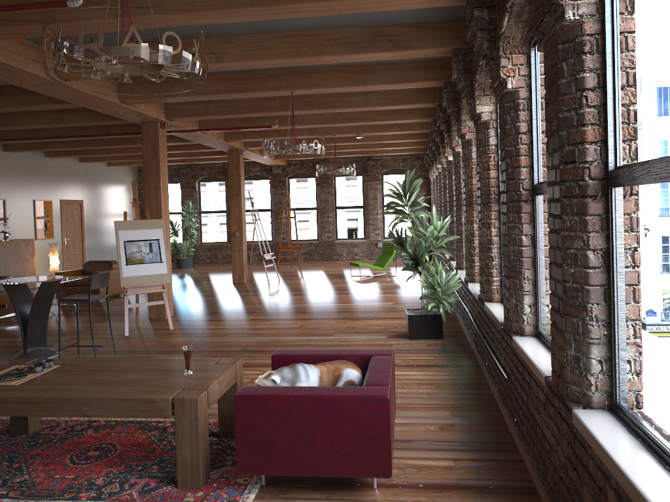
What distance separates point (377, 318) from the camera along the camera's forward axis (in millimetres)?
8506

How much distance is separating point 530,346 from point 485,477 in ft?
2.81

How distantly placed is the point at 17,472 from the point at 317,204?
48.4 feet

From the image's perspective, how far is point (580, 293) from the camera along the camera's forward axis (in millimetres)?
2580

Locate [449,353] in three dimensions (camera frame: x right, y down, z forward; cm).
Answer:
(125, 141, 635)

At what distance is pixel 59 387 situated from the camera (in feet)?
11.9

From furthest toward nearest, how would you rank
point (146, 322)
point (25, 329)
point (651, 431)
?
point (146, 322) > point (25, 329) > point (651, 431)

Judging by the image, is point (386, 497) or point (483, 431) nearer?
point (386, 497)

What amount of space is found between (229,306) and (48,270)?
20.9 ft

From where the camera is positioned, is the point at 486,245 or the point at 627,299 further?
the point at 486,245

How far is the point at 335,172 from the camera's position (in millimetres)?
11315

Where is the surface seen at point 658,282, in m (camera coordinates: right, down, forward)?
(1.14, 0.21, 2.05)

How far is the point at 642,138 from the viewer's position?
7.23ft

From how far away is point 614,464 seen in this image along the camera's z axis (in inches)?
80.1

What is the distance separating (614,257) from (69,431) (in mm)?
3937

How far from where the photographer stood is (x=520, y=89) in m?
3.96

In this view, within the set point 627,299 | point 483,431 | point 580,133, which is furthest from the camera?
point 483,431

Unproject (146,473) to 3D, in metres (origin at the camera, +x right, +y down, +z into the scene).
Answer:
(-1.16, 1.54, 3.57)

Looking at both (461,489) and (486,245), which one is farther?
(486,245)

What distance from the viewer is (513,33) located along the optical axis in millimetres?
3881

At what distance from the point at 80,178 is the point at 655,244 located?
1563cm

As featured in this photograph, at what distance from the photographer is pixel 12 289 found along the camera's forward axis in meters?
6.73

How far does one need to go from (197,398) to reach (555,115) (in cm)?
244
